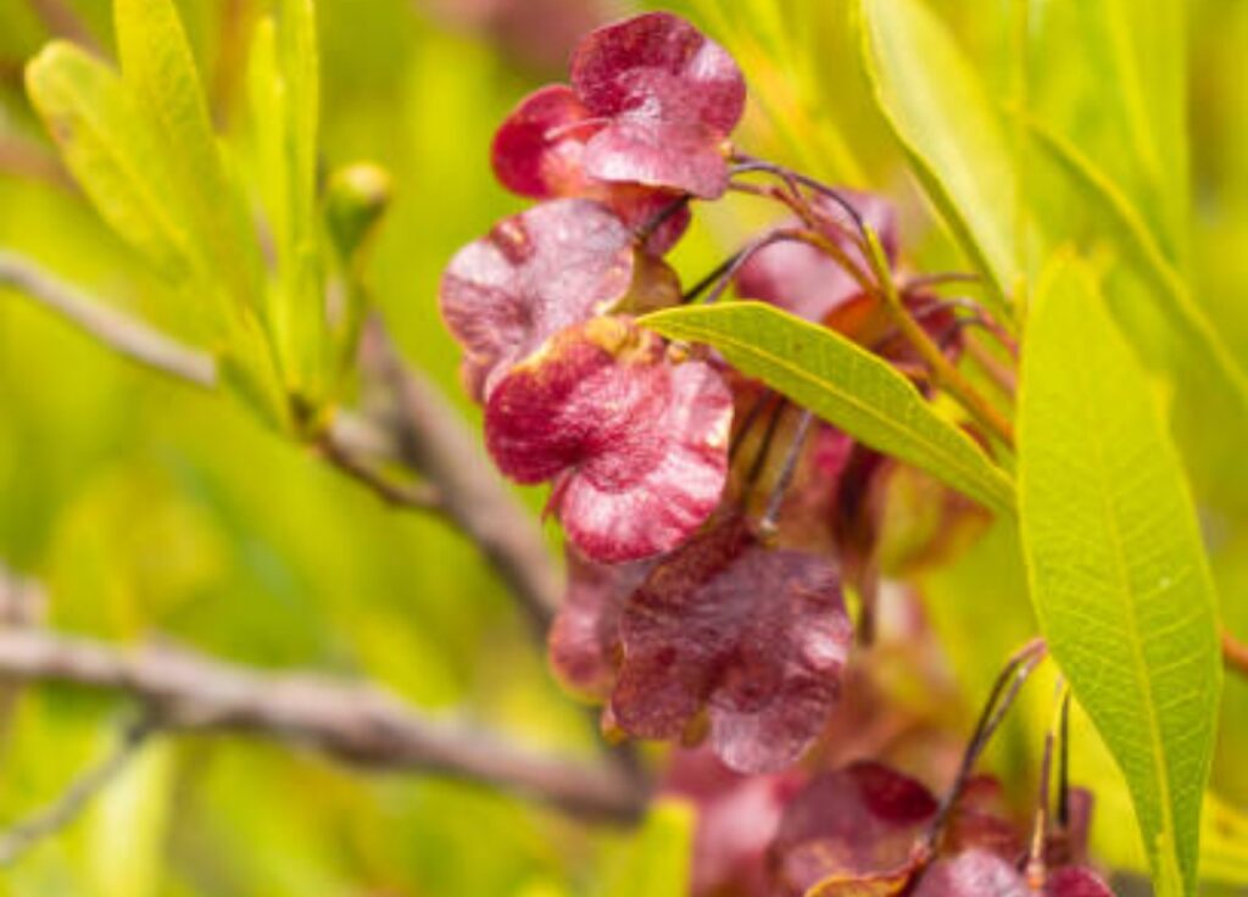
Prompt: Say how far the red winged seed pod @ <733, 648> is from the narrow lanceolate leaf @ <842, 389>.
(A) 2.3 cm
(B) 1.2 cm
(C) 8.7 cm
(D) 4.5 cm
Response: (A)

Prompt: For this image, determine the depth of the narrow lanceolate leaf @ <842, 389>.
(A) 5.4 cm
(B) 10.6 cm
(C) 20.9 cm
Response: (C)

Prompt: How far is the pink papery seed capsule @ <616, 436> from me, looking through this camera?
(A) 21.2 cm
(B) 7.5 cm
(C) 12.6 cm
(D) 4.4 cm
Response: (A)

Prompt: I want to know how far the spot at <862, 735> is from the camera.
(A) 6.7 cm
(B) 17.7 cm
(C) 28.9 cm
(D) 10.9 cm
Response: (C)

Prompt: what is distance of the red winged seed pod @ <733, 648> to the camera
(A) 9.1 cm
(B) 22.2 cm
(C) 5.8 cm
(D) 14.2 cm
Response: (B)

